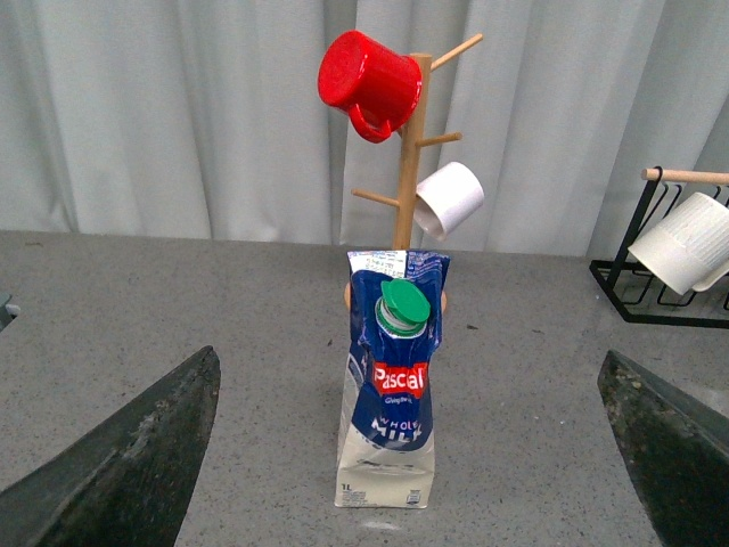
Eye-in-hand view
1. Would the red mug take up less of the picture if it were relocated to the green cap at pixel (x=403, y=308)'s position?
no
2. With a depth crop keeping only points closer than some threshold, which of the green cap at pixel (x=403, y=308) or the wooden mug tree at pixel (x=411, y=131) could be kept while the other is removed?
the green cap
